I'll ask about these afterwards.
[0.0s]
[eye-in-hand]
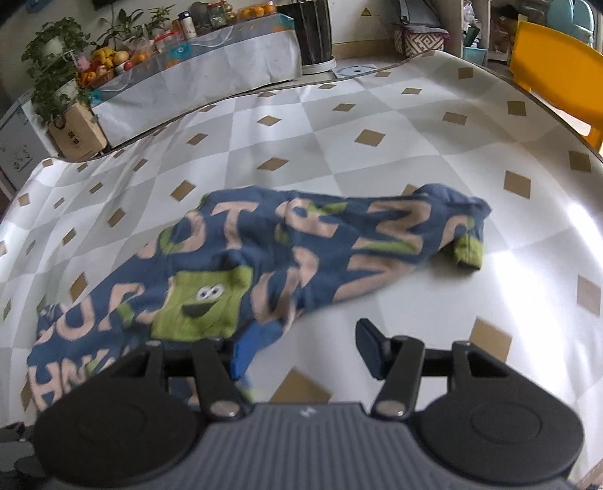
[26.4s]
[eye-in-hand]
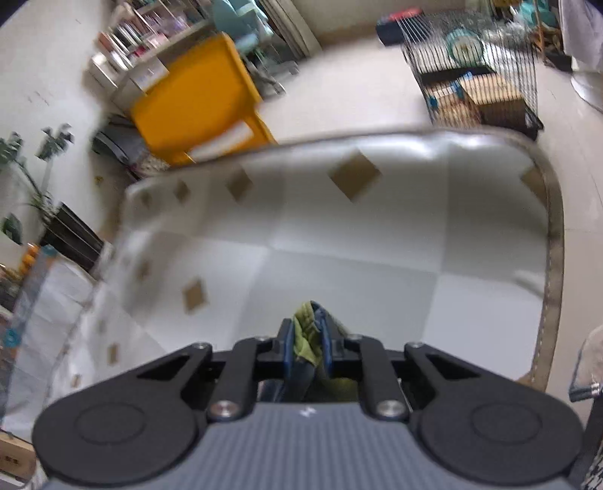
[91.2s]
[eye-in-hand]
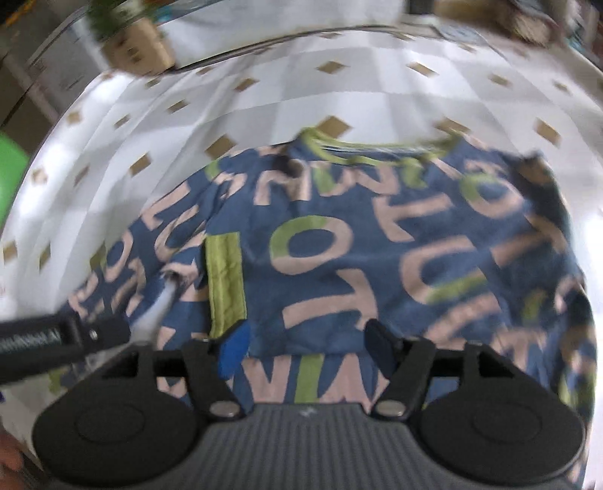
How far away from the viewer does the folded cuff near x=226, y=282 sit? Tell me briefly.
It's about 24.3 centimetres away.

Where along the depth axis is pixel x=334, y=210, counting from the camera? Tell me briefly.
Depth: 25.6 centimetres.

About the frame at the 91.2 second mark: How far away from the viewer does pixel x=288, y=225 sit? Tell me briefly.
Pixel x=288, y=225 sits about 25.7 centimetres away.

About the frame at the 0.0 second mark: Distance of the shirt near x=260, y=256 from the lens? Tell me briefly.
The depth is 30.1 centimetres.

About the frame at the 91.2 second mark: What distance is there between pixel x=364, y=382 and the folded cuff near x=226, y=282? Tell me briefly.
It's about 14.4 centimetres.

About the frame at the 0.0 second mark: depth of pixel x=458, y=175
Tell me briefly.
Roughly 34.2 centimetres from the viewpoint.

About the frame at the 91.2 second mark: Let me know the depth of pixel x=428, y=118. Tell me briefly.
Close to 34.0 centimetres.

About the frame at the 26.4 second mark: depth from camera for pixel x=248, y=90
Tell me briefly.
Approximately 38.8 centimetres.

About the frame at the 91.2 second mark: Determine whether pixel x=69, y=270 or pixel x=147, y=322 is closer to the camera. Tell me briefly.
Pixel x=147, y=322 is closer to the camera.

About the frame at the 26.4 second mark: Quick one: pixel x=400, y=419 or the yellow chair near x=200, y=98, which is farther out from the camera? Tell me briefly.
It would be the yellow chair near x=200, y=98.

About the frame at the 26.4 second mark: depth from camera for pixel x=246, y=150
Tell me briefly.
That's 38.3 centimetres.

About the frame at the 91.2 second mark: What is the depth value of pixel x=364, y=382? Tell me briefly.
Looks like 19.1 centimetres.

